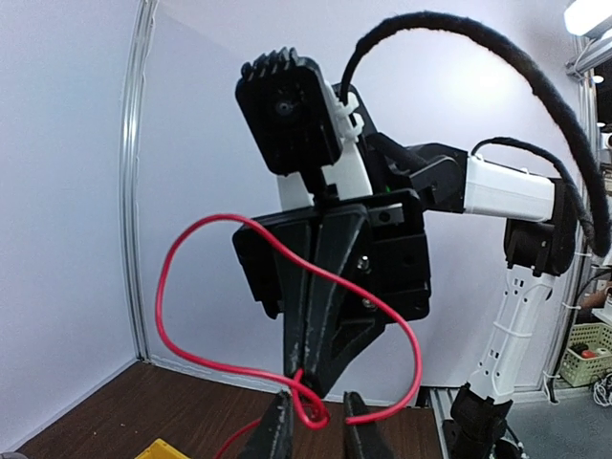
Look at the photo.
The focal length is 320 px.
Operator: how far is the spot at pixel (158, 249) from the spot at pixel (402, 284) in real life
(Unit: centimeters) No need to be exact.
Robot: Around 68 cm
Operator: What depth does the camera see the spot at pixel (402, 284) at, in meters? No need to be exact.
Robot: Around 0.16 m
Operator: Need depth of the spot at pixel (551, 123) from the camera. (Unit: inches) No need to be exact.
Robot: Around 20 in
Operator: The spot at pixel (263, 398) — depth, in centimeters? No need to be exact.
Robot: Around 61 cm
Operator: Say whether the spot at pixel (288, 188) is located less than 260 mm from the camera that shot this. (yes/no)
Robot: Yes
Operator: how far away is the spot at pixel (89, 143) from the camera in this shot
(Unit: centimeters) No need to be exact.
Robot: Around 56 cm
